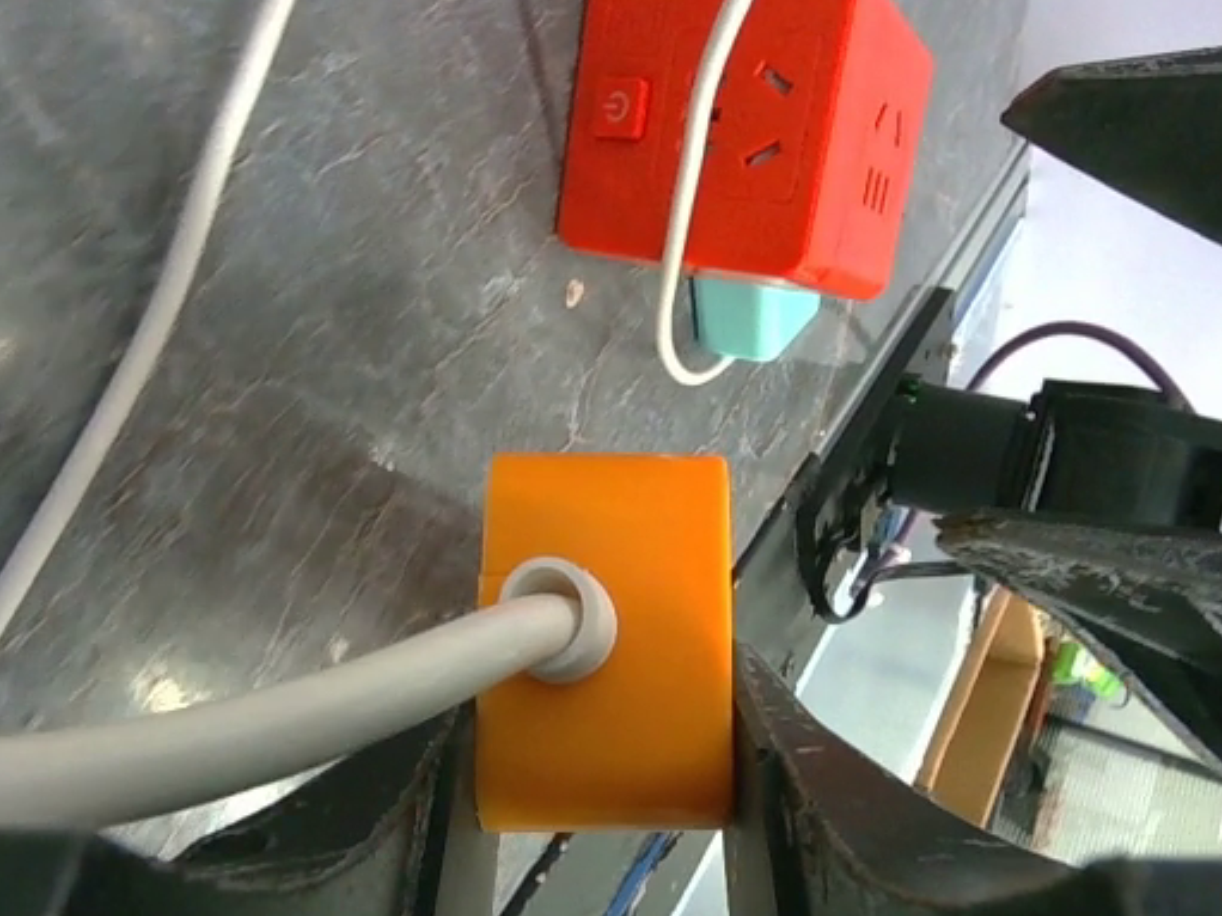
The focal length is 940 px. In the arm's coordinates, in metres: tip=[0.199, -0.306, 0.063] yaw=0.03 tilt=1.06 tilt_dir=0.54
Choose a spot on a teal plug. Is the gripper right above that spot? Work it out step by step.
Teal plug: at (747, 319)
Where the gripper would land: (346, 559)
Error right in the picture ≈ 0.135 m
Error up in the picture ≈ 0.022 m
Picture right, in the arm's axes = (cos(yaw), sin(yaw)) = (cos(0.03), sin(0.03)) = (1.000, 0.030)
Picture up, in the arm's axes = (-sin(yaw), cos(yaw)) = (-0.030, 1.000)
Move = error right · picture right + error up · picture up = 0.135 · (1.000, 0.030) + 0.022 · (-0.030, 1.000) = (0.134, 0.026) m
Target = tip + move = (0.199, -0.306) + (0.134, 0.026) = (0.333, -0.280) m
Length of the move = √(0.134² + 0.026²) = 0.136 m
Lined up (within 0.02 m)? 0.136 ≥ 0.02, so no
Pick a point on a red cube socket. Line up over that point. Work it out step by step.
Red cube socket: at (828, 75)
Where the gripper would land: (346, 559)
Error right in the picture ≈ 0.077 m
Error up in the picture ≈ 0.084 m
Picture right, in the arm's axes = (cos(yaw), sin(yaw)) = (cos(0.03), sin(0.03)) = (1.000, 0.030)
Picture up, in the arm's axes = (-sin(yaw), cos(yaw)) = (-0.030, 1.000)
Move = error right · picture right + error up · picture up = 0.077 · (1.000, 0.030) + 0.084 · (-0.030, 1.000) = (0.074, 0.086) m
Target = tip + move = (0.199, -0.306) + (0.074, 0.086) = (0.273, -0.220) m
Length of the move = √(0.074² + 0.086²) = 0.113 m
Lined up before the move (within 0.02 m)? 0.113 ≥ 0.02, so no
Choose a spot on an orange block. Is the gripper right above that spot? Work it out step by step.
Orange block: at (632, 744)
Where the gripper would land: (346, 559)
Error right in the picture ≈ -0.034 m (measured in the arm's xy plane; from this camera angle, the point appears right of the landing spot)
Error up in the picture ≈ 0.013 m (measured in the arm's xy plane; from this camera angle, the point appears below the landing spot)
Picture right, in the arm's axes = (cos(yaw), sin(yaw)) = (cos(0.03), sin(0.03)) = (1.000, 0.030)
Picture up, in the arm's axes = (-sin(yaw), cos(yaw)) = (-0.030, 1.000)
Move = error right · picture right + error up · picture up = -0.034 · (1.000, 0.030) + 0.013 · (-0.030, 1.000) = (-0.034, 0.012) m
Target = tip + move = (0.199, -0.306) + (-0.034, 0.012) = (0.165, -0.294) m
Length of the move = √((-0.034)² + 0.012²) = 0.036 m
Lined up (within 0.02 m)? 0.036 ≥ 0.02, so no
